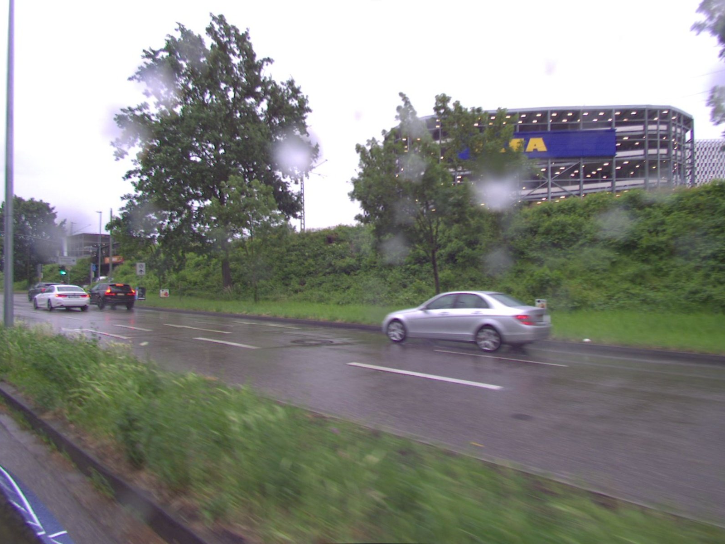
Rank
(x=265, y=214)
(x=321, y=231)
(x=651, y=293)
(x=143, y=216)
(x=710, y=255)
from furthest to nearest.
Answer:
(x=321, y=231), (x=143, y=216), (x=265, y=214), (x=710, y=255), (x=651, y=293)

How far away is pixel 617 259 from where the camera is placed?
67.2ft

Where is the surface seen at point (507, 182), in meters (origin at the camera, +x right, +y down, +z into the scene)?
(8.19, -4.88, 25.17)

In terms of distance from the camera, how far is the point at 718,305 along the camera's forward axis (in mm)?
14953

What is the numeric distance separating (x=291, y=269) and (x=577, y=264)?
898 inches

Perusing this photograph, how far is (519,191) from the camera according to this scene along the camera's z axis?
24.8m

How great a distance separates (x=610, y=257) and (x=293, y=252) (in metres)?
27.7

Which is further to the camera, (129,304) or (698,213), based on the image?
(129,304)

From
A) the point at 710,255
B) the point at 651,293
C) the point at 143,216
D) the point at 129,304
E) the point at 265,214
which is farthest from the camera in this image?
the point at 143,216

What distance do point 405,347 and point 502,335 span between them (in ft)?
19.7

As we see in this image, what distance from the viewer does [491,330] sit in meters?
10.3

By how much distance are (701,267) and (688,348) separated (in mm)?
10707

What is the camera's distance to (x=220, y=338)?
1354 centimetres

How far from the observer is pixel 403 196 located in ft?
61.4

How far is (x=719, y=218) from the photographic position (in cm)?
2009

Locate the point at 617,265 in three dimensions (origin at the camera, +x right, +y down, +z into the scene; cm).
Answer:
(1163, -30, 2022)

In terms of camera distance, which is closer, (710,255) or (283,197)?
(710,255)

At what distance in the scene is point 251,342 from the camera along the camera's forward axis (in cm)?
1239

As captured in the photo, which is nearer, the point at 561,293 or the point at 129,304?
the point at 561,293

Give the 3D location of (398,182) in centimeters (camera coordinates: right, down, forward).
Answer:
(154, -365, 1899)

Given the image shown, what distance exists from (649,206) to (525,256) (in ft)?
22.7

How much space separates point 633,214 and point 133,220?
35287mm

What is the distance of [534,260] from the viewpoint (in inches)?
930
